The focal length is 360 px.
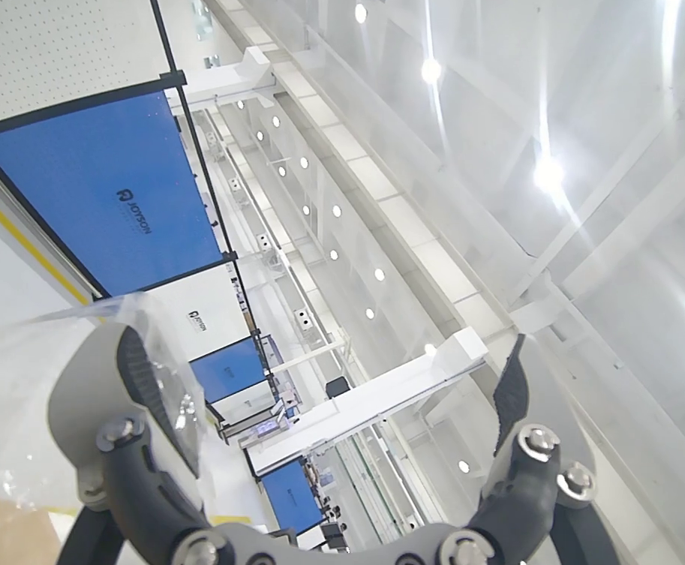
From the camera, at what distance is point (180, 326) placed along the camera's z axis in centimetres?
349.9

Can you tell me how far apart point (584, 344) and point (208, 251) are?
314.99 inches

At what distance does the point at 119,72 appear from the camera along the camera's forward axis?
180.1cm

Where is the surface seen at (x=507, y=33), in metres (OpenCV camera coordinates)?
(3.160, -4.798, 7.139)

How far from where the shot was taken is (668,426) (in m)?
6.520

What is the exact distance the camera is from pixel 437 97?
8839 millimetres

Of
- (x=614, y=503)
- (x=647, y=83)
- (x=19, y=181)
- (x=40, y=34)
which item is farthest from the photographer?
(x=614, y=503)

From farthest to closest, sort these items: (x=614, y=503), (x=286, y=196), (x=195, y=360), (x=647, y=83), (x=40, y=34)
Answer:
(x=286, y=196) → (x=614, y=503) → (x=647, y=83) → (x=195, y=360) → (x=40, y=34)

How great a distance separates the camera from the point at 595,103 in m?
6.304

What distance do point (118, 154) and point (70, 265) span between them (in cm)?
100.3

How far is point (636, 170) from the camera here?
607.0cm

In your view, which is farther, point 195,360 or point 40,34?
point 195,360

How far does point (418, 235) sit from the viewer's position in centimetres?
909.5

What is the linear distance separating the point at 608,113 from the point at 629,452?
6785 mm

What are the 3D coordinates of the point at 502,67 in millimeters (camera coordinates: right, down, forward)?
(3188, -4313, 7453)

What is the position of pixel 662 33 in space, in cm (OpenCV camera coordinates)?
(470.0, -369.7, 513.3)

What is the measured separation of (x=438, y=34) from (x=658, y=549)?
1185.3cm

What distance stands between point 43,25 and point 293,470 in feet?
24.149

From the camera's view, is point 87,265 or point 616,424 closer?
point 87,265

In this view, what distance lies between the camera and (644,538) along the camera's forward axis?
6.326 metres

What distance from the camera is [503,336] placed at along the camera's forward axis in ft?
26.108

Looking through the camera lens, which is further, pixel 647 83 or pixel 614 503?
pixel 614 503

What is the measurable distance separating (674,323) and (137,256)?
826.6 centimetres
